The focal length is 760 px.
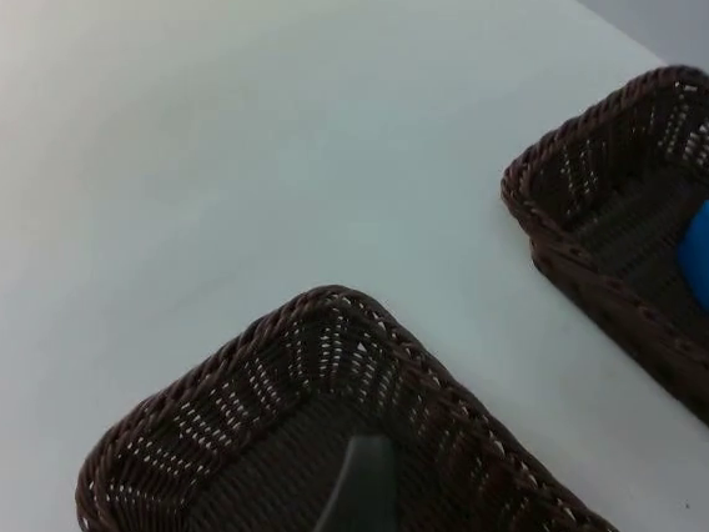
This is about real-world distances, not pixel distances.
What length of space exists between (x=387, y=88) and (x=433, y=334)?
226mm

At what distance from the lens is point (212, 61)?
63.0cm

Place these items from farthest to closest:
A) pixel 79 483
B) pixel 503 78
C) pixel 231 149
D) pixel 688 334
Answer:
pixel 503 78
pixel 231 149
pixel 688 334
pixel 79 483

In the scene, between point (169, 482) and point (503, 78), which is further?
point (503, 78)

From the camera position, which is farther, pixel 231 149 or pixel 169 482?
pixel 231 149

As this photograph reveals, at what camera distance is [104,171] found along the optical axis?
56.3 centimetres

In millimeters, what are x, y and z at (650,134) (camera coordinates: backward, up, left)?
(-547, 93, -208)

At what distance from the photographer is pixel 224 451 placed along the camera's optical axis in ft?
1.41

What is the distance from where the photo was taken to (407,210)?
55.3cm

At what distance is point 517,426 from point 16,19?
527 millimetres

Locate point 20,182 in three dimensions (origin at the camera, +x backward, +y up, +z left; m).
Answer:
(-0.554, 0.060, 0.243)

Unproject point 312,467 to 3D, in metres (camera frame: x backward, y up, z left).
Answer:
(-0.433, -0.115, 0.024)

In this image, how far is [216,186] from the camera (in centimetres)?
55.9

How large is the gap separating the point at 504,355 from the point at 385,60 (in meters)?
0.28

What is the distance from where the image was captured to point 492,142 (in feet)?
1.94

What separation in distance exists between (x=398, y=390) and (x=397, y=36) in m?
0.34

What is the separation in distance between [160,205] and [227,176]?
5.4 cm

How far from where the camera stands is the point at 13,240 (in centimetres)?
52.7

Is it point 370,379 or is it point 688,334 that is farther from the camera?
point 688,334

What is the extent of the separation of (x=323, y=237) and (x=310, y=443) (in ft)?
0.52

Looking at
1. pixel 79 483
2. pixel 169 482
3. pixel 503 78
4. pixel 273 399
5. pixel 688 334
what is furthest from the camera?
pixel 503 78

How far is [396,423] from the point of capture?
443 millimetres

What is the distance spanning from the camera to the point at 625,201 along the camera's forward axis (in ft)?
1.77
